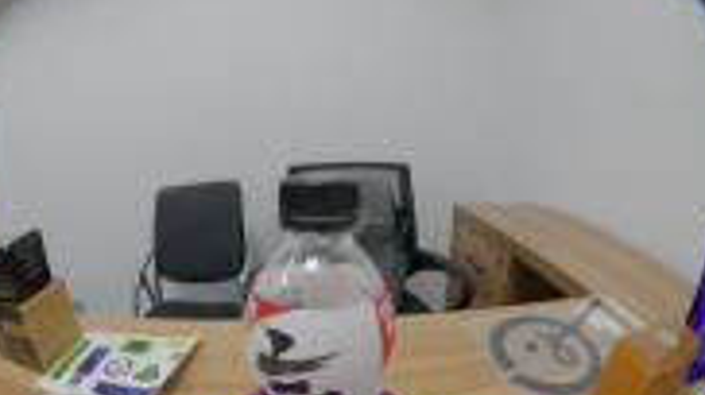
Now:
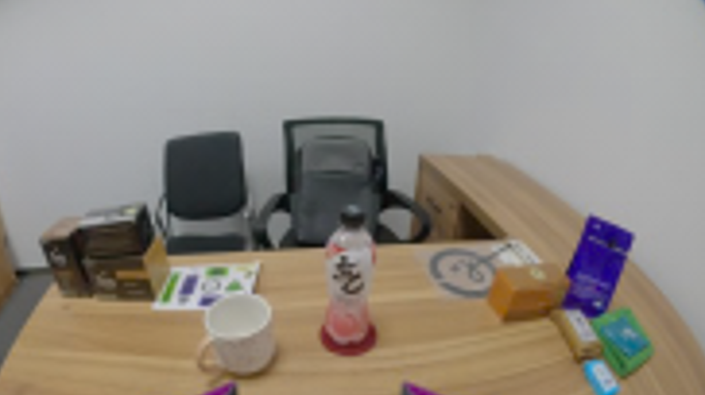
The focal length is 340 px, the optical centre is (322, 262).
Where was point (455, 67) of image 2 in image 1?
[486, 105]
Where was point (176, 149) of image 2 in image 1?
[166, 199]
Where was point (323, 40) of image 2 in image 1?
[337, 77]
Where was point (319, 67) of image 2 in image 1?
[333, 108]
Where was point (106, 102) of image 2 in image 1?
[101, 144]
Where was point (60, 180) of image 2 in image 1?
[53, 226]
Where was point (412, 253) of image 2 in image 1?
[459, 326]
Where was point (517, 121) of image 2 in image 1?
[562, 158]
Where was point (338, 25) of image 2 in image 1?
[353, 59]
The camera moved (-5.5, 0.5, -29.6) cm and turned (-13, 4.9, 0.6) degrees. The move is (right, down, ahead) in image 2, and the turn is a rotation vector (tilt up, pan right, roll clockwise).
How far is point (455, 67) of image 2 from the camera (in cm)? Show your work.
In image 1: (486, 105)
Lens distortion: too large to triangulate
Estimated depth ≈ 148.3 cm
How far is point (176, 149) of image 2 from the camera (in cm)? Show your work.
In image 1: (166, 199)
Lens distortion: too large to triangulate
Estimated depth ≈ 137.1 cm
